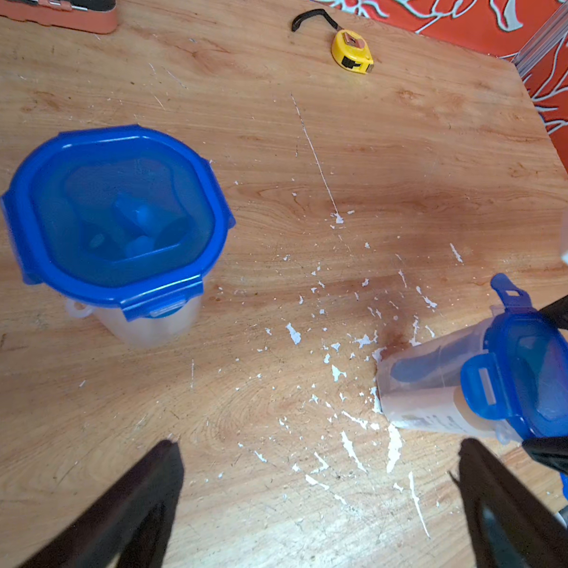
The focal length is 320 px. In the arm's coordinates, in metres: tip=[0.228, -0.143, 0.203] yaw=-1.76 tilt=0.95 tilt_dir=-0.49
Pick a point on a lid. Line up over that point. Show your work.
Lid: pixel (120, 219)
Going straight down, the gripper lands at: (229, 438)
Error right in the picture ≈ -0.076 m
Error up in the picture ≈ 0.085 m
Picture right, in the arm's axes = (cos(yaw), sin(yaw)) = (cos(-1.76), sin(-1.76)) = (-0.188, -0.982)
Picture up, in the arm's axes = (-sin(yaw), cos(yaw)) = (0.982, -0.188)
Move = error right * picture right + error up * picture up = -0.076 * (-0.188, -0.982) + 0.085 * (0.982, -0.188) = (0.098, 0.059) m
Target = tip + move = (0.228, -0.143) + (0.098, 0.059) = (0.326, -0.084) m
Length of the move = sqrt(0.098^2 + 0.059^2) = 0.114 m
Lined up to begin with (within 0.02 m)? 0.114 >= 0.02, so no
